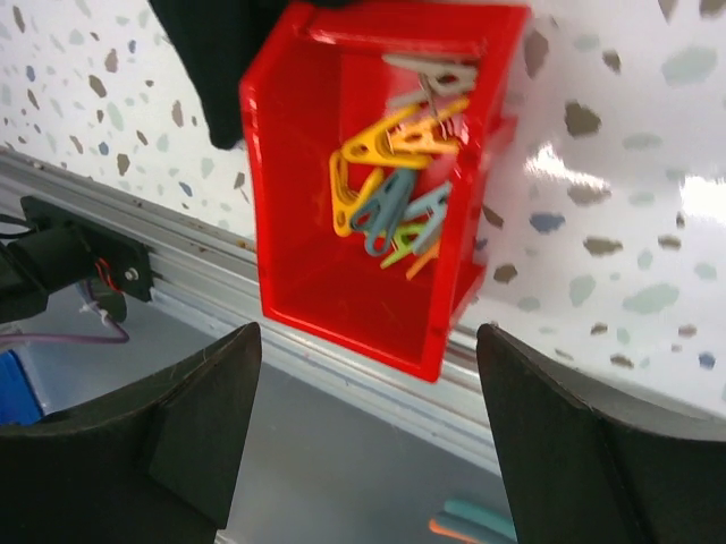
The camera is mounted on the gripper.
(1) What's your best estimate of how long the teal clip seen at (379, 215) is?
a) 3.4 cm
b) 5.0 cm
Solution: b)
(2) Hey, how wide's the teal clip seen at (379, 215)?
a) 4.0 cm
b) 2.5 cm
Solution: b)
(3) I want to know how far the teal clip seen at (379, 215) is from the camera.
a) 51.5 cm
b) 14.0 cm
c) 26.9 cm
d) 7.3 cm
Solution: c)
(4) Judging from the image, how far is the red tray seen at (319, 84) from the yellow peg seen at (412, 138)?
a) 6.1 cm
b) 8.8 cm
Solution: a)
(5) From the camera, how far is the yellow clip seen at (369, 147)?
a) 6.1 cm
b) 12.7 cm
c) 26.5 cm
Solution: c)
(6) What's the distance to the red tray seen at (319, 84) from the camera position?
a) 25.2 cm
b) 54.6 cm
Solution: a)
